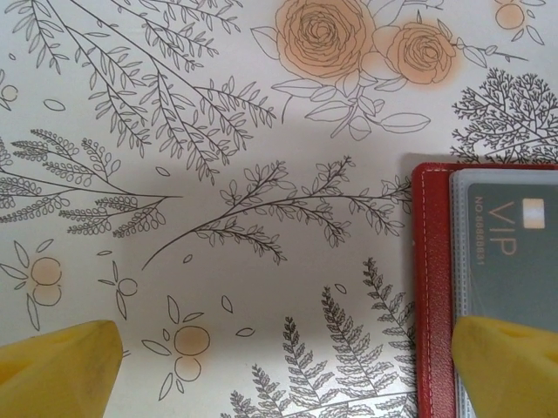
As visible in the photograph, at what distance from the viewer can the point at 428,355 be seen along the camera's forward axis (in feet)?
0.40

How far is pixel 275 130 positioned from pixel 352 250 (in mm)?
55

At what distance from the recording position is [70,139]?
125mm

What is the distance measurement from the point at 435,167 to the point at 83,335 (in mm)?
123

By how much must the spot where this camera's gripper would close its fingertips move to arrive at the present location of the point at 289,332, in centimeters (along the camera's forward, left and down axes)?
(3.2, -0.1, 1.1)

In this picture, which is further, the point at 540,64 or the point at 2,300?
the point at 540,64

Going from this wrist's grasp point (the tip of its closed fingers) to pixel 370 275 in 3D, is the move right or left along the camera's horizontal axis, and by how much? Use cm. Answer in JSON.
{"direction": "right", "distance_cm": 3.2}

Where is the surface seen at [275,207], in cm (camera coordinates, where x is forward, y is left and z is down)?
(12.9, 0.3, -0.1)

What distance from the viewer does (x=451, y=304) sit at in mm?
123

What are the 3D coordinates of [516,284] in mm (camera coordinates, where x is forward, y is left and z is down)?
(122, -85, 27)

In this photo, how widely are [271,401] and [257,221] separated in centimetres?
6.6

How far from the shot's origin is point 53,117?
0.412 ft

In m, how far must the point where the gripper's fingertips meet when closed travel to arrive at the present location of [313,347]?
0.04

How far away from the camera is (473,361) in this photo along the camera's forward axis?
0.282ft

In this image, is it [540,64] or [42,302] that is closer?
[42,302]

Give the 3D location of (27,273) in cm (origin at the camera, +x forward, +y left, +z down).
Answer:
(12.1, 9.1, 2.3)

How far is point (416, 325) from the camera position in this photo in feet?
0.42

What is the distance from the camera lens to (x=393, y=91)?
136mm

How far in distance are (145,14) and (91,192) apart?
0.07m

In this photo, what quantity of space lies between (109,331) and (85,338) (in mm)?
10

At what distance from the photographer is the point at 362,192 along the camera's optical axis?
0.433 feet

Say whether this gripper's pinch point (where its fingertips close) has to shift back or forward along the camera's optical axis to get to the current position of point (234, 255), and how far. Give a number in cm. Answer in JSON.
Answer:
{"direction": "forward", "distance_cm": 3.3}

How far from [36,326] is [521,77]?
0.21 m

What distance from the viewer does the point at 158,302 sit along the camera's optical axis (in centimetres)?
12.3
